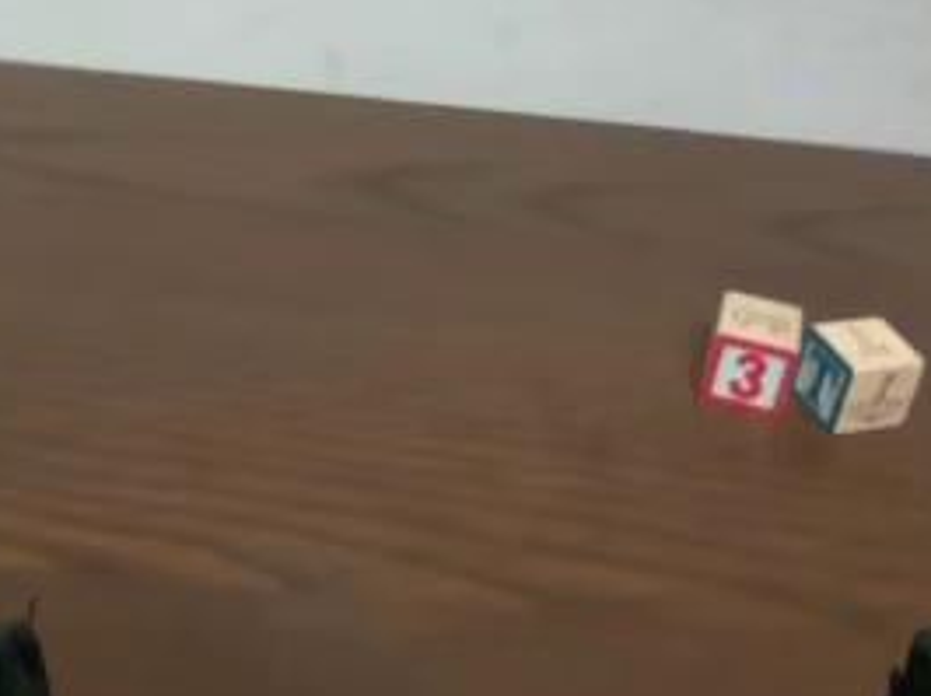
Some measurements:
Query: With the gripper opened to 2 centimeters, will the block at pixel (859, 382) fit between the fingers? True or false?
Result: False
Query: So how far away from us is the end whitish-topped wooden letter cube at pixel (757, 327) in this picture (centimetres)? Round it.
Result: About 40 centimeters
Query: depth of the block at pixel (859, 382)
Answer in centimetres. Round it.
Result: About 39 centimeters
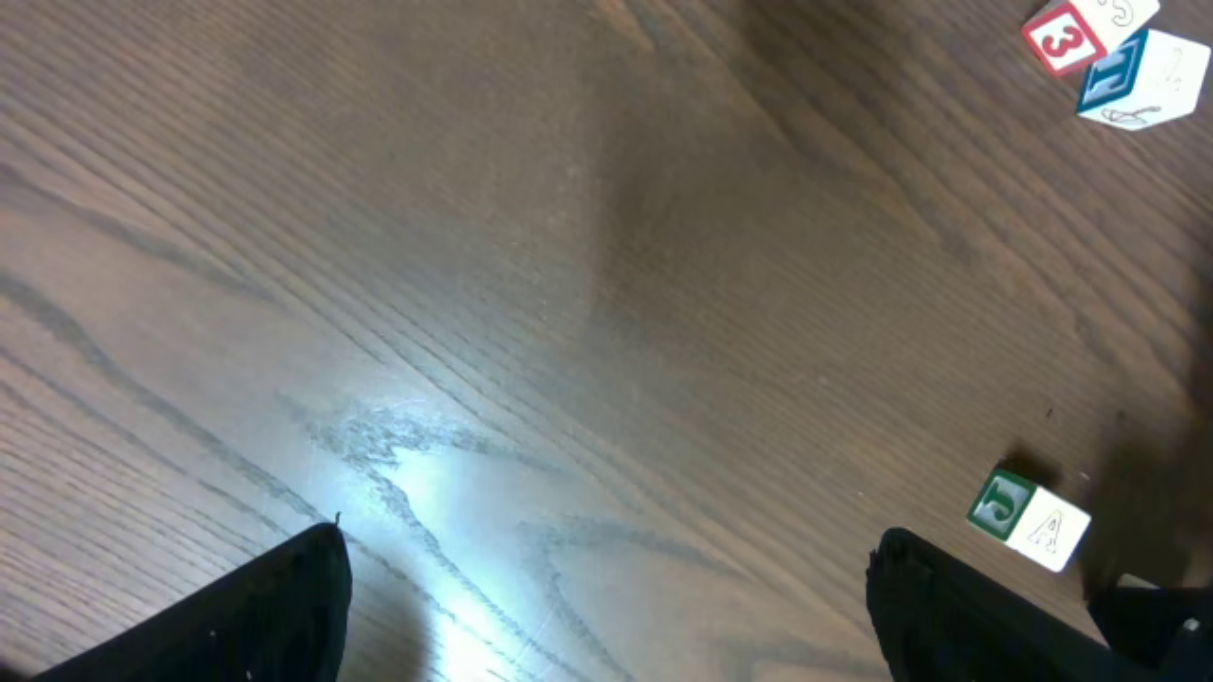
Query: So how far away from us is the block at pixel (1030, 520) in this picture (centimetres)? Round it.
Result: About 27 centimeters
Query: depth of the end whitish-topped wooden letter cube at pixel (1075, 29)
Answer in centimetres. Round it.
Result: About 26 centimeters
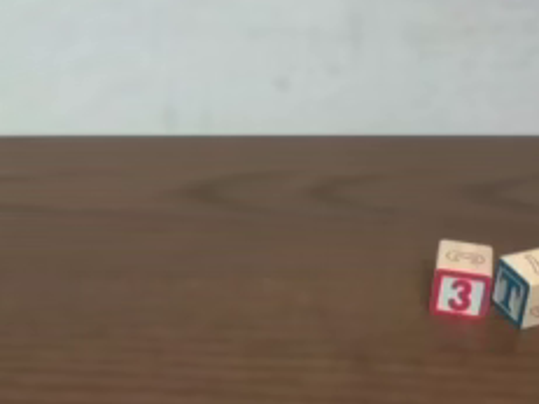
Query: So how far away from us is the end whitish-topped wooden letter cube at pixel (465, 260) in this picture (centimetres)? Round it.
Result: About 40 centimeters
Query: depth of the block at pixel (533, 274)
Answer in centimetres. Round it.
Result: About 39 centimeters
